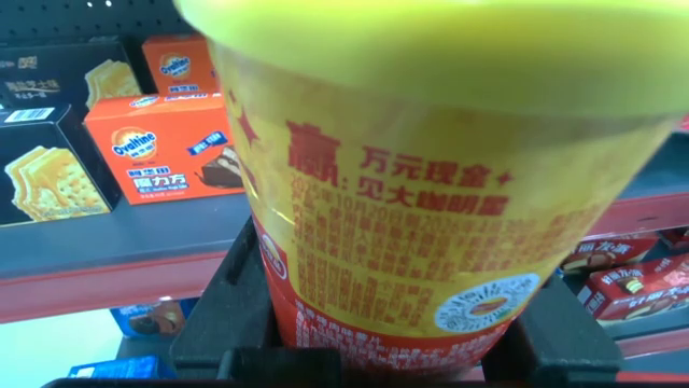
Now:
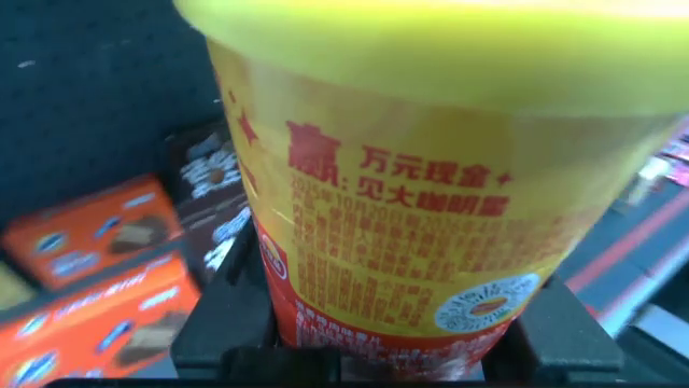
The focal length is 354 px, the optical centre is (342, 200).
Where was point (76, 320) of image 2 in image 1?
[183, 106]
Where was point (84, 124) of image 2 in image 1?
out of view
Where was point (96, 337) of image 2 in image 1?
[194, 133]
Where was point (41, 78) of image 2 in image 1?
out of view
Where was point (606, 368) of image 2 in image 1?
on the gripper
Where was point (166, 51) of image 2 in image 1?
out of view
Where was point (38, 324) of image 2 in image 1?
[152, 100]
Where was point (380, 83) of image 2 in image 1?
moved
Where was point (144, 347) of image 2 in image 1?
[231, 169]
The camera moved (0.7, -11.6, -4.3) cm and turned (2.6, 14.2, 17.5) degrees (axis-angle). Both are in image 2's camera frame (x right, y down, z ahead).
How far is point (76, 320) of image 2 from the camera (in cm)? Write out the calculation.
Match in image 1: (183, 106)
Lens distortion: small
Without the rotation = (183, 106) rotated by (-2.6, -14.2, -17.5) degrees = (41, 183)
Parallax in y = 183 − 320 = -137 px
Pixels from centre = 183 − 200 = -17 px
Depth = (focal length × move down − pixels from centre × move ahead) / parallax = (354 × (-11.6) − (-17) × (-4.3)) / (-137) = (-4106.4 − 73.1) / (-137) = -4179.5 / (-137) = 30.5 cm
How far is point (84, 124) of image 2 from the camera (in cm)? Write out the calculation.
Match in image 1: out of view, so can't triangulate
Estimated depth ≈ 41.7 cm
